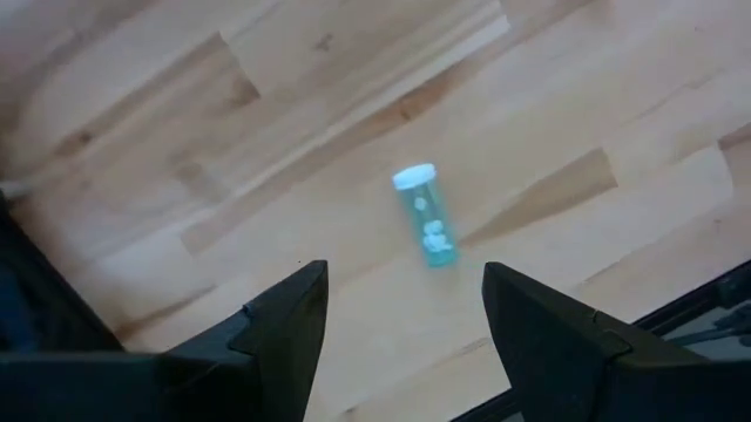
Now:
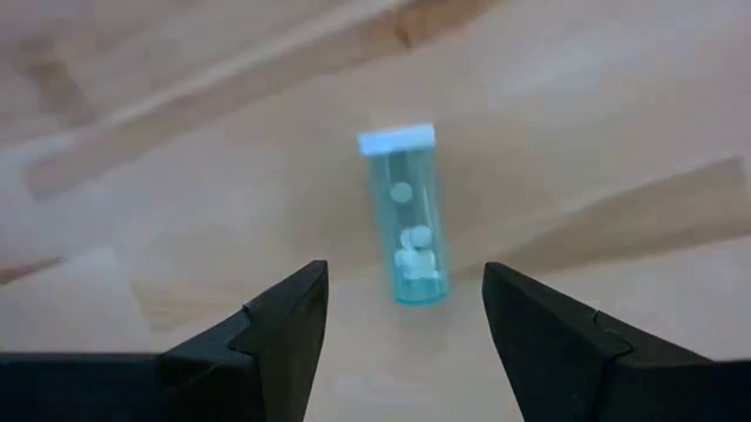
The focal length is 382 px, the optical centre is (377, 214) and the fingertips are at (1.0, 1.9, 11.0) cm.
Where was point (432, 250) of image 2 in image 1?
[444, 233]
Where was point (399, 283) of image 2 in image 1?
[428, 255]
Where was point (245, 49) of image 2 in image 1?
[313, 137]
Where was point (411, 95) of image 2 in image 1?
[416, 146]
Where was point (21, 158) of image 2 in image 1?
[181, 229]
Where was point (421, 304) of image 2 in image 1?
[443, 265]
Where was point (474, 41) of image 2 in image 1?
[447, 109]
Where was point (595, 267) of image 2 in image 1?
[540, 221]
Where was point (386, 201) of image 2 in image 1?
[412, 210]
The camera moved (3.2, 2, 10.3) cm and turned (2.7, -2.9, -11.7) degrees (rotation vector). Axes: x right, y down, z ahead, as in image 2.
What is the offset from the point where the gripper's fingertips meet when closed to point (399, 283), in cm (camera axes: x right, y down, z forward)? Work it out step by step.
Match in image 1: (428, 255)
Lens distortion: small
Without the rotation = (428, 255) rotated by (-2.7, 2.9, 11.7) degrees = (437, 285)
Parallax in x = 437 - 399 = 38 px
Pixels from centre = 437 - 377 = 60 px
Depth = (focal length * move right - pixels from centre * move ahead) / parallax = (382 * 3.2 - 60 * 10.3) / 38 = (1222.4 - 618) / 38 = 604.4 / 38 = 15.9 cm
Right of the camera = (x - centre x) * depth / focal length = (399 - 377) * 15.9 / 382 = 0.9 cm
Down from the camera = (y - centre y) * depth / focal length = (283 - 214) * 15.9 / 382 = 2.9 cm
Offset = (right, down, depth) - fingertips = (0.9, 2.9, 15.9) - (1.0, 1.9, 11.0) = (-0.1, 1.0, 4.9) cm
Between the fingers? no
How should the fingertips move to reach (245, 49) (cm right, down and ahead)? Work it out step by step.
Match in image 1: (313, 137)
Lens distortion: small
Without the rotation = (313, 137) rotated by (-2.7, 2.9, 11.7) degrees = (348, 147)
Parallax in x = 348 - 245 = 103 px
Pixels from centre = 348 - 377 = -29 px
Depth = (focal length * move right - pixels from centre * move ahead) / parallax = (382 * 3.2 - (-29) * 10.3) / 103 = (1222.4 - (-298.7)) / 103 = 1521.1 / 103 = 14.8 cm
Right of the camera = (x - centre x) * depth / focal length = (245 - 377) * 14.8 / 382 = -5.1 cm
Down from the camera = (y - centre y) * depth / focal length = (49 - 214) * 14.8 / 382 = -6.4 cm
Offset = (right, down, depth) - fingertips = (-5.1, -6.4, 14.8) - (1.0, 1.9, 11.0) = (-6.1, -8.3, 3.8) cm
Between the fingers? no
